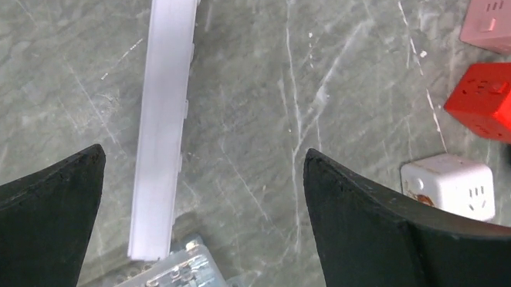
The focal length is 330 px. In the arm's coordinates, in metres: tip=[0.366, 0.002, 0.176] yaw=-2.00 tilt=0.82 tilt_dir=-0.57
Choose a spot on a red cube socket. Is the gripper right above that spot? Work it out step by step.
Red cube socket: pixel (496, 100)
Going straight down, the gripper lands at: (183, 118)
Offset right in the picture ≈ 0.287 m
Offset up in the picture ≈ 0.021 m
Picture right, in the arm's axes = (cos(yaw), sin(yaw)) = (cos(-2.00), sin(-2.00)) = (-0.416, -0.909)
Picture up, in the arm's axes = (-sin(yaw), cos(yaw)) = (0.909, -0.416)
Move = offset right × picture right + offset up × picture up = 0.287 × (-0.416, -0.909) + 0.021 × (0.909, -0.416) = (-0.100, -0.270) m
Target = tip + move = (0.366, 0.002) + (-0.100, -0.270) = (0.266, -0.268) m
Length of the move = √((-0.100)² + (-0.270)²) = 0.288 m
Lined up (within 0.02 m)? 0.288 ≥ 0.02, so no
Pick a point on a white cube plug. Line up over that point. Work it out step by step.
White cube plug: pixel (446, 180)
Going straight down, the gripper lands at: (183, 118)
Offset right in the picture ≈ 0.240 m
Offset up in the picture ≈ -0.054 m
Picture right, in the arm's axes = (cos(yaw), sin(yaw)) = (cos(-2.00), sin(-2.00)) = (-0.416, -0.909)
Picture up, in the arm's axes = (-sin(yaw), cos(yaw)) = (0.909, -0.416)
Move = offset right × picture right + offset up × picture up = 0.240 × (-0.416, -0.909) + (-0.054) × (0.909, -0.416) = (-0.149, -0.196) m
Target = tip + move = (0.366, 0.002) + (-0.149, -0.196) = (0.217, -0.194) m
Length of the move = √((-0.149)² + (-0.196)²) = 0.246 m
Lined up before the move (within 0.02 m)? 0.246 ≥ 0.02, so no
